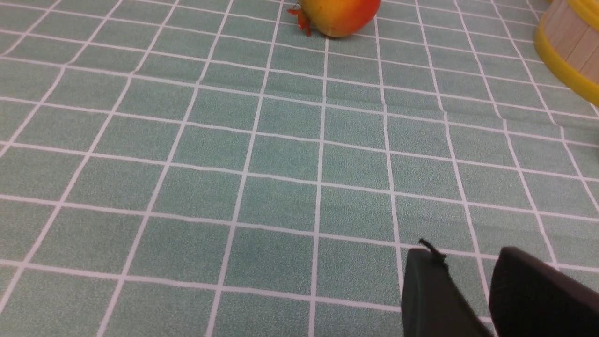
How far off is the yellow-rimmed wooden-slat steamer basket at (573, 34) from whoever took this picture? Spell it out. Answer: fifteen inches
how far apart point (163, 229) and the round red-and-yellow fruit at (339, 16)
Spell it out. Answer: nine inches
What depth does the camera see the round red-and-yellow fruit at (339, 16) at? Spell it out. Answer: fourteen inches
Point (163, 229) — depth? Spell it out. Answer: nine inches
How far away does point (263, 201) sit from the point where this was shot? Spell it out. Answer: ten inches
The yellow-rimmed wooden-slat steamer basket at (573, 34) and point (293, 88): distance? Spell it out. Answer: eleven inches
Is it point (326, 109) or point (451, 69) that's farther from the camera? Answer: point (451, 69)
